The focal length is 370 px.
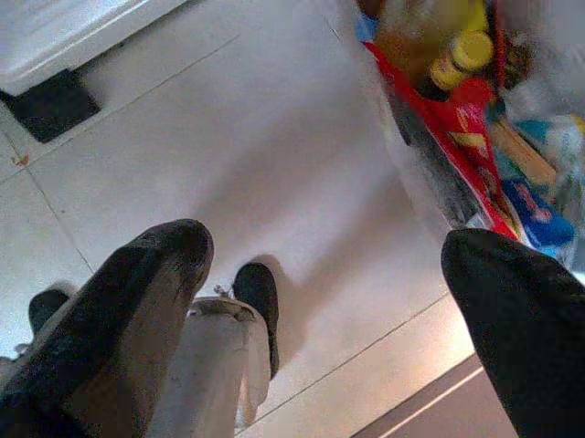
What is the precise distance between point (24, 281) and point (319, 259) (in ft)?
1.704

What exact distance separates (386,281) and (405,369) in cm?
16.2

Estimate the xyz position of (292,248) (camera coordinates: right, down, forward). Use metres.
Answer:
(-0.001, 0.061, 0.655)

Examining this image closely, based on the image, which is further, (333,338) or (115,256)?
(333,338)

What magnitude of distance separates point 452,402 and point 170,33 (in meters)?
0.824

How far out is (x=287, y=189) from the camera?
0.655m

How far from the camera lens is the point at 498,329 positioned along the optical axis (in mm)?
77

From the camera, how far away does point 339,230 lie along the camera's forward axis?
0.656 metres

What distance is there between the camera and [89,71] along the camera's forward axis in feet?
2.109

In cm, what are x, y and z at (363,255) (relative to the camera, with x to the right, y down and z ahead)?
(12.5, 7.4, 65.6)

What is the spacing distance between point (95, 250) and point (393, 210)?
52.8 cm

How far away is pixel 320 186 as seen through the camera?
0.655 m

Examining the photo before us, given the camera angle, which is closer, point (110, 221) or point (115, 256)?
point (115, 256)

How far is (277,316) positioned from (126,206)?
327 millimetres

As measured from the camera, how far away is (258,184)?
0.654m

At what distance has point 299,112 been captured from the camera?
0.657 meters

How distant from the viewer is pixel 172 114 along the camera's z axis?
0.654 metres

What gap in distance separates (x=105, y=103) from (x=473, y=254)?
2.300 ft

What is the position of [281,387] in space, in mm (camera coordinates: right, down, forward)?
(-18, 308, 656)

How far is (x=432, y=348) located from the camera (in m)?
0.662
